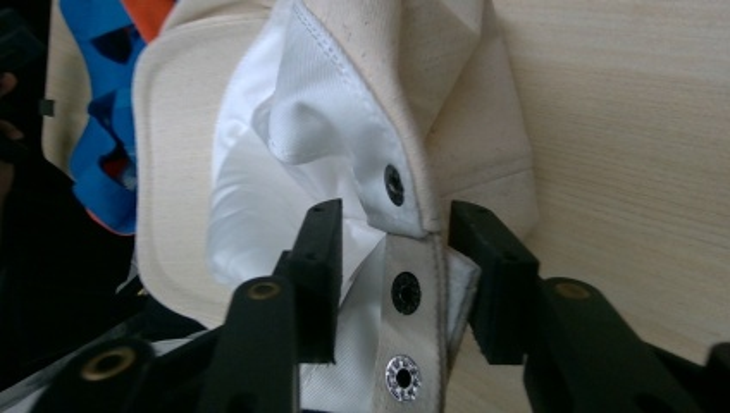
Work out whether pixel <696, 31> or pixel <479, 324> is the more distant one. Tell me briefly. Pixel <696, 31> sits farther back.
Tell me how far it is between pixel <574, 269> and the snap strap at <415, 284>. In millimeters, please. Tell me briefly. Just about 97 mm.
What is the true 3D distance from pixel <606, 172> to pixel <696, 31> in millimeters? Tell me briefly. About 51 mm, straight-line.
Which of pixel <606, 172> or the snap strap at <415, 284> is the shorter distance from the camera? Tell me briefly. It looks like the snap strap at <415, 284> is nearer.
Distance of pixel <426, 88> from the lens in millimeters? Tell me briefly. Somewhere near 92 mm.
